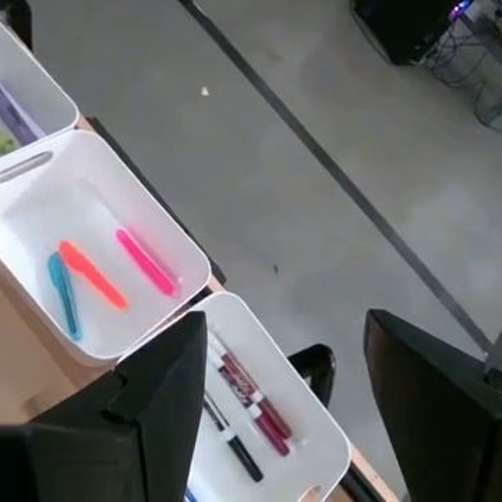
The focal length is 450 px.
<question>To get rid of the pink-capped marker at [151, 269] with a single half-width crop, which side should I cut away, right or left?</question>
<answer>left</answer>
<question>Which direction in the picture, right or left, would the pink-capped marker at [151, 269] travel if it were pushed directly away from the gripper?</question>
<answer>left</answer>
